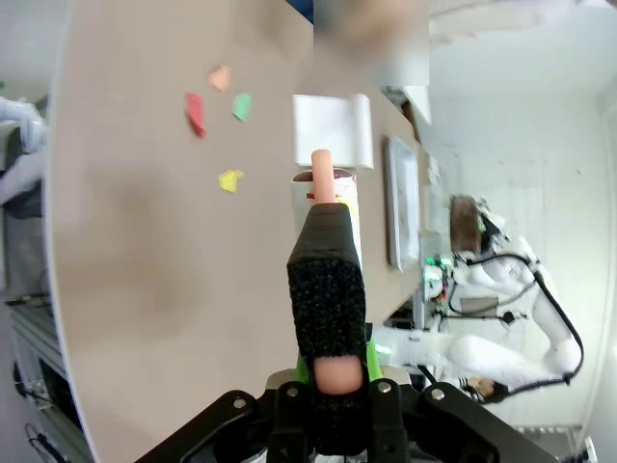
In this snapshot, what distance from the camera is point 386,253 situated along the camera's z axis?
2.814 feet

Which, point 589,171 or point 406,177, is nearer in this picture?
point 406,177

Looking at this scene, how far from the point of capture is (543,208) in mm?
3149

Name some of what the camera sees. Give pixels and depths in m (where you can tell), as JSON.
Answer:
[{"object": "tray", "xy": [402, 203]}, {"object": "cloth", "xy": [325, 131], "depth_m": 0.490}]

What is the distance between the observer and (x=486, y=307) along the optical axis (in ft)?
7.811

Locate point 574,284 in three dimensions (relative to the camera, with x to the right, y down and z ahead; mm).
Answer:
(2856, 510, 2985)

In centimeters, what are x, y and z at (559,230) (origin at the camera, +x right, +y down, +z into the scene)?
(267.3, -7.0, 306.5)

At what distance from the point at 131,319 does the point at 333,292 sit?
0.750 ft

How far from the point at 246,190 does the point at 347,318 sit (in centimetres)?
31.7

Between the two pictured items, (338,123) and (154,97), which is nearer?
(154,97)

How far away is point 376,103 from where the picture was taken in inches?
32.85

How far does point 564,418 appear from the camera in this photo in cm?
297.1

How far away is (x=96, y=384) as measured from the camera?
219 mm

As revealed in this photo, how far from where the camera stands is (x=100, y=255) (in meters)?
0.233

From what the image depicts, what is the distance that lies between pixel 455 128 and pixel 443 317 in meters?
2.153

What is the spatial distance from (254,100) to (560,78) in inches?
145.80

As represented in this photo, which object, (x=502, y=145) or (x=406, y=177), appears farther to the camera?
(x=502, y=145)

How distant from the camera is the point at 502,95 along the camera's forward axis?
10.636 ft
